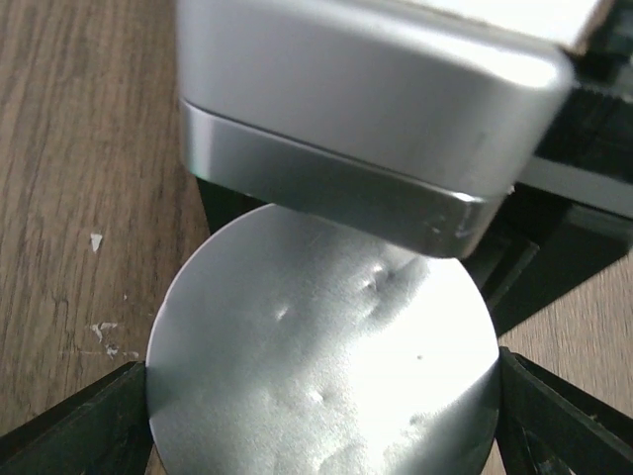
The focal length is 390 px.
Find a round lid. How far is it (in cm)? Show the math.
Location: (317, 346)
Edge pixels: (150, 339), (496, 339)
Size in pixels = 496 - 150 = 346 px
True size ≈ 7.9 cm
Distance from the camera = focal length × true size / size in pixels = 390 × 7.9 / 346 = 8.9 cm
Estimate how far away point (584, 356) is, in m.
0.148
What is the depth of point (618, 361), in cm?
14.8
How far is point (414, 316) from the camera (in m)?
0.088
